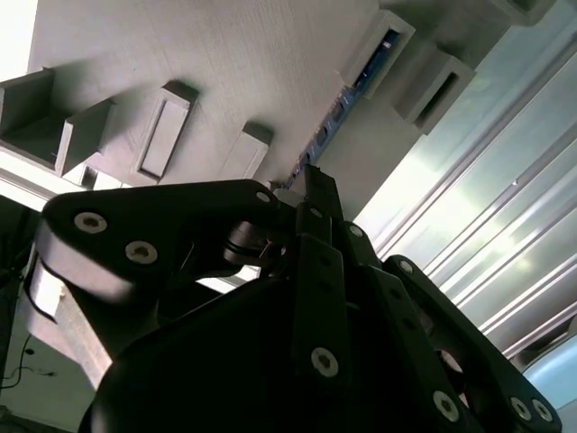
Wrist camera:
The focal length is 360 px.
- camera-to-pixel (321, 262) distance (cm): 10
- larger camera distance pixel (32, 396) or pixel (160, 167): pixel (32, 396)
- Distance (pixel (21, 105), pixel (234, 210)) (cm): 15
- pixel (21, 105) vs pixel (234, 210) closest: pixel (234, 210)
